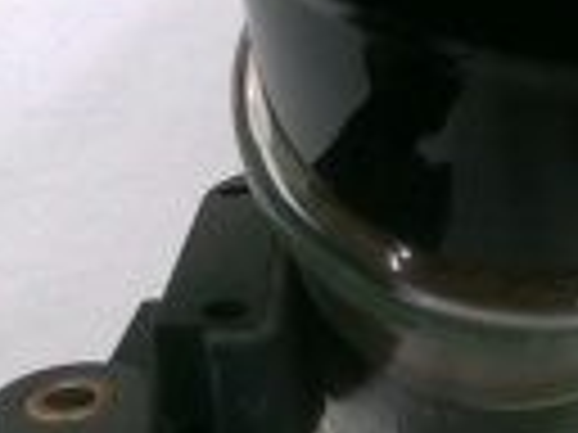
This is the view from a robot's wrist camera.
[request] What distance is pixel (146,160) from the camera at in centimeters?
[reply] About 16.7 centimetres
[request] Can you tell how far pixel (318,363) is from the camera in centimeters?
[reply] About 7.9 centimetres
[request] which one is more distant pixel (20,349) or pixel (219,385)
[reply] Pixel (20,349)
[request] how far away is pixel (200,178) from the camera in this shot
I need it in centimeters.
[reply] About 16.4 centimetres
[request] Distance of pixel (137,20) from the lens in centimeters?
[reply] About 18.4 centimetres
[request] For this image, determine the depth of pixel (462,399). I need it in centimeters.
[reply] About 6.9 centimetres
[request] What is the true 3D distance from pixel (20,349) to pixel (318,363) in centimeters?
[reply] About 8.2 centimetres
